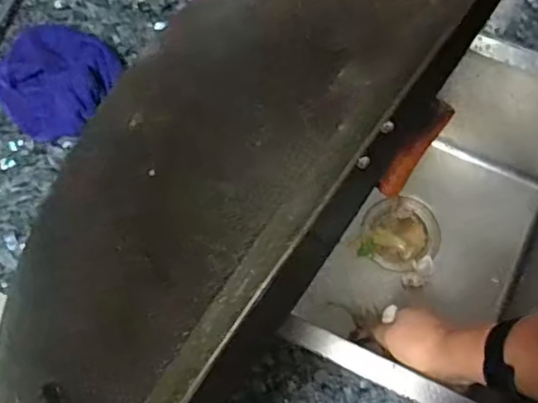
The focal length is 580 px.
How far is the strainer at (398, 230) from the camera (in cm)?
81.8
